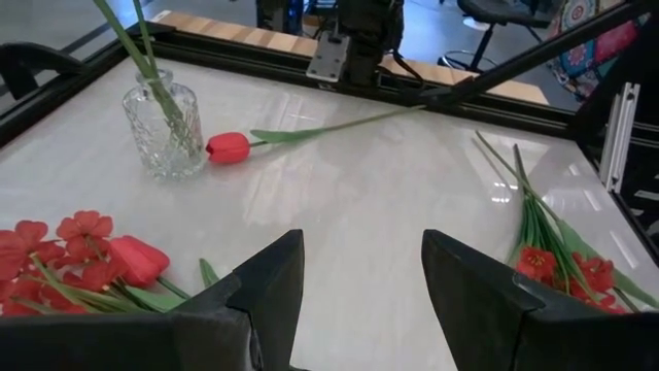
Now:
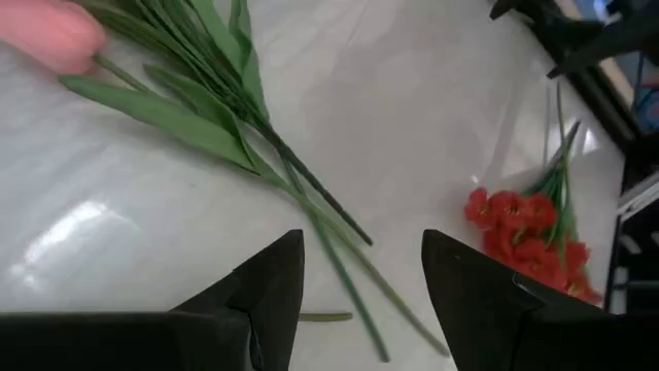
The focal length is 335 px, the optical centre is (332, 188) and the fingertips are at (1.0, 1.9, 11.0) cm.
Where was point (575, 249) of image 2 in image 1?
[593, 267]
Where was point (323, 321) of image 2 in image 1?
out of view
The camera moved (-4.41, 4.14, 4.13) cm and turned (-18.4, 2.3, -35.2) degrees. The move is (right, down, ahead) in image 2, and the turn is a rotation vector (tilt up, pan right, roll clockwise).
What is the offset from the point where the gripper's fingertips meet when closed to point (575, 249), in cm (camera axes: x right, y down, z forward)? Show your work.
In image 1: (593, 267)
Lens distortion: small
Corrected for the turn = (593, 267) rotated by (18.4, -2.3, 35.2) degrees = (500, 281)
Disparity in x = 500 - 575 = -75 px
Pixels from centre = 500 - 332 = 168 px
Depth = (focal length * move right - pixels from centre * move ahead) / disparity = (335 * (-4.41) - 168 * 4.13) / (-75) = (-1477.35 - 693.84) / (-75) = -2171.19 / (-75) = 28.9 cm
Right of the camera ≈ 21.2 cm
Down from the camera ≈ 5.4 cm
Offset = (right, down, depth) - fingertips = (21.2, 5.4, 28.9) - (1.0, 1.9, 11.0) = (20.2, 3.5, 17.9) cm
Between the fingers? no
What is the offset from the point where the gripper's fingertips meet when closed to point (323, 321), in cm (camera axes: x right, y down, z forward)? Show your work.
In image 1: out of view, so can't triangulate
Depth by eye ≈ 20.8 cm
Right of the camera = (x - centre x) * depth / focal length = (323 - 332) * 20.8 / 335 = -0.6 cm
Down from the camera = (y - centre y) * depth / focal length = (321 - 188) * 20.8 / 335 = 8.3 cm
Offset = (right, down, depth) - fingertips = (-0.6, 8.3, 20.8) - (1.0, 1.9, 11.0) = (-1.6, 6.4, 9.8) cm
Between the fingers? no
